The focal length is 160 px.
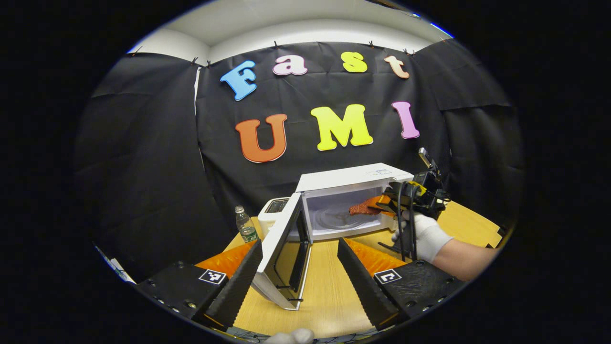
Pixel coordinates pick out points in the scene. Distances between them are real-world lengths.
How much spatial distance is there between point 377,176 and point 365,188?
76 millimetres

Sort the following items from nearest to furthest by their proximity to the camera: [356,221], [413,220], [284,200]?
[413,220], [356,221], [284,200]

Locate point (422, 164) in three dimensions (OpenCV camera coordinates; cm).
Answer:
(80.2, -7.2, 80.4)

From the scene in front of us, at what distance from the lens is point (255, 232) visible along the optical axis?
46.2 cm

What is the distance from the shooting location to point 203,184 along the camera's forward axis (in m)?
0.735

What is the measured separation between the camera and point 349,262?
104mm

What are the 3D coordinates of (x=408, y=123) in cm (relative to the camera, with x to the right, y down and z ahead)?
(68.8, -37.3, 78.2)

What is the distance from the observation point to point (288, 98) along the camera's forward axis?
0.792m

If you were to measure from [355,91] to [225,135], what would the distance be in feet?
2.805

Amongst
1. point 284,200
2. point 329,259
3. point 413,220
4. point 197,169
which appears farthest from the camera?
point 197,169

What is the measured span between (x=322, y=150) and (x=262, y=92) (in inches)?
21.41

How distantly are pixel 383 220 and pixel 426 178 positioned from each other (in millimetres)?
301

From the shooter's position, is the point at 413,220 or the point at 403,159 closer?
the point at 413,220

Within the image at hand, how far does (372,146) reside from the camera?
2.772 ft

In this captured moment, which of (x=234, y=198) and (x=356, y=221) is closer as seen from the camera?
(x=356, y=221)

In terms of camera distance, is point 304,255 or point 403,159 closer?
point 304,255

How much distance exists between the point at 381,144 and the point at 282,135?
1.952 feet

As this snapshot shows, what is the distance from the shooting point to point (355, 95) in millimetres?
802

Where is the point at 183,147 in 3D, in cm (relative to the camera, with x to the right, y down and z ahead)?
(-64.8, -16.2, 62.3)

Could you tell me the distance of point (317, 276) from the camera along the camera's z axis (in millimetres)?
331

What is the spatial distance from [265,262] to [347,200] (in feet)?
1.748

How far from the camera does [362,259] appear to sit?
0.096m

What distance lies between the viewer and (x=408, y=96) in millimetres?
738
